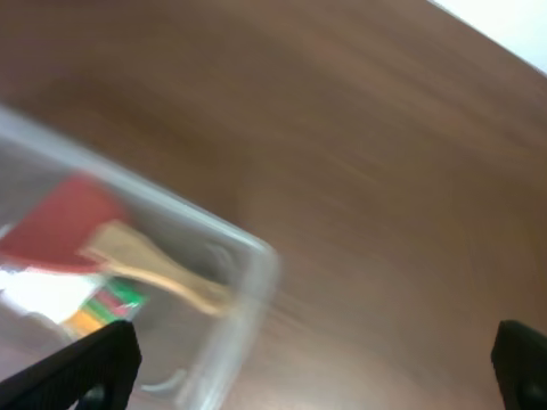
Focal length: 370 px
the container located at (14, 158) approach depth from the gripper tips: 23.8 centimeters.
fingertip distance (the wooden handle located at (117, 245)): 26.7 centimeters.
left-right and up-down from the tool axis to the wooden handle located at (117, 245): Left 16.3 centimeters, then down 8.8 centimeters.
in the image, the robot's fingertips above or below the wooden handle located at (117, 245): Below.
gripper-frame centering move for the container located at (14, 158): Left 26.5 centimeters, then down 2.7 centimeters.
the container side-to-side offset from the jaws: Left 26.5 centimeters.
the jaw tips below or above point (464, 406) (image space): Above.
